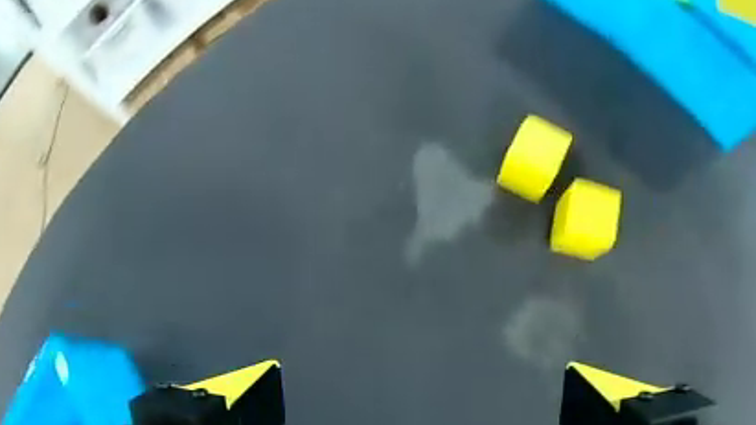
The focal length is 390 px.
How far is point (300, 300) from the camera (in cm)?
22.1
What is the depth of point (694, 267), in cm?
21.7
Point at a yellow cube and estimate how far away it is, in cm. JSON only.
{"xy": [536, 155], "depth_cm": 20.9}
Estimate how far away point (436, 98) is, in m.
0.258
